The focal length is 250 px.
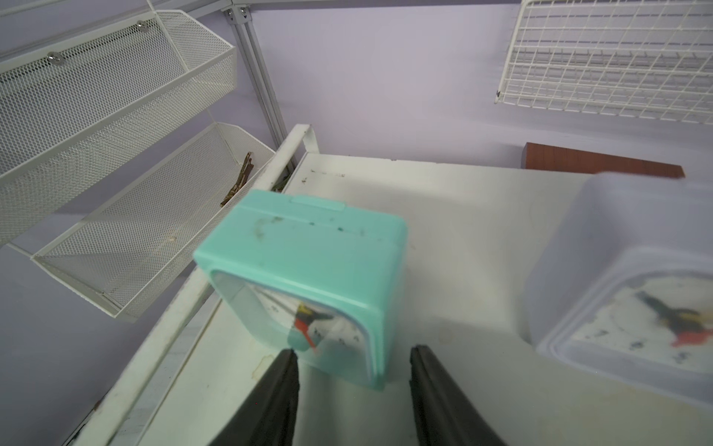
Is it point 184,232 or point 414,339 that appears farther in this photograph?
point 184,232

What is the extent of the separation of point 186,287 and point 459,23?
44.2cm

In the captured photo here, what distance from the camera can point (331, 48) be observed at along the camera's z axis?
1.536ft

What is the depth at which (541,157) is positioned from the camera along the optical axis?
0.309 metres

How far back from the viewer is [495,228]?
13.7cm

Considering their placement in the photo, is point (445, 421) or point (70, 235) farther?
point (70, 235)

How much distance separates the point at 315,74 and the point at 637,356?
1.869ft

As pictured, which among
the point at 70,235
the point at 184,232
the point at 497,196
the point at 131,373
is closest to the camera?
the point at 131,373

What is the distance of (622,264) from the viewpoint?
61 millimetres

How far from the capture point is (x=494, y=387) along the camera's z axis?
3.72 inches

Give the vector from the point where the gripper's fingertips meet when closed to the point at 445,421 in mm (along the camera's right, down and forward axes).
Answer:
(21, -6, -36)

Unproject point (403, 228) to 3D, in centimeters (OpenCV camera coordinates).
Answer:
(1.5, 0.3, 7.4)

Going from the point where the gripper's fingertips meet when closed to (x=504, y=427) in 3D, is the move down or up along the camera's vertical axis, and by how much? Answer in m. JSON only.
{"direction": "down", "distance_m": 0.018}

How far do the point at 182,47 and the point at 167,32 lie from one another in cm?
2.4

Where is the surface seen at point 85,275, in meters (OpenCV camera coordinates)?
(-0.395, 0.080, 0.368)

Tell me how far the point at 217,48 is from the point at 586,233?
45.5 cm

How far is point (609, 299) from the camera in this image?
70 millimetres

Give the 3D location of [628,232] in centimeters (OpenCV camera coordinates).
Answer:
(6.7, 0.3, 6.0)

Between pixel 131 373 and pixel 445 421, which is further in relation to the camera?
pixel 131 373

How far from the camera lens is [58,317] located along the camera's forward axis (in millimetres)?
375

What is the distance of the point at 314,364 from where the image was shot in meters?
0.104

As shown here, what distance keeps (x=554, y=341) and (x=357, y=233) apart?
0.084 metres

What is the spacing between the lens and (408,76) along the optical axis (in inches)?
17.26

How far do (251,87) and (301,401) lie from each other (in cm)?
64.1

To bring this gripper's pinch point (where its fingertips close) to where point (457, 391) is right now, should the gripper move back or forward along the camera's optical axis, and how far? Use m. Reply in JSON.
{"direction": "back", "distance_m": 0.031}

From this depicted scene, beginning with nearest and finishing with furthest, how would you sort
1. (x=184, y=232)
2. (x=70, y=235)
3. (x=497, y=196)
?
(x=497, y=196), (x=70, y=235), (x=184, y=232)

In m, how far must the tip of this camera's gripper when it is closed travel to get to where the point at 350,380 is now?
0.010
